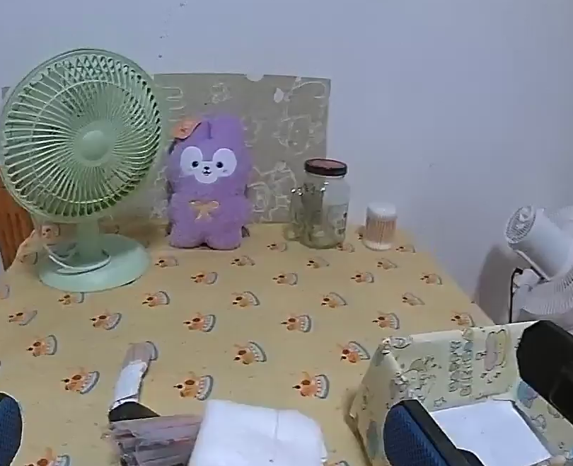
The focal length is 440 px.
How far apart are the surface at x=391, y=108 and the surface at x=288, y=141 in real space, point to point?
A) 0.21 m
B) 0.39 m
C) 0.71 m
A

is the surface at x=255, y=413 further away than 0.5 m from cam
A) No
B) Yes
A

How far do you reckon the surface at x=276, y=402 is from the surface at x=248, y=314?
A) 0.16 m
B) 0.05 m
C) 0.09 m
A

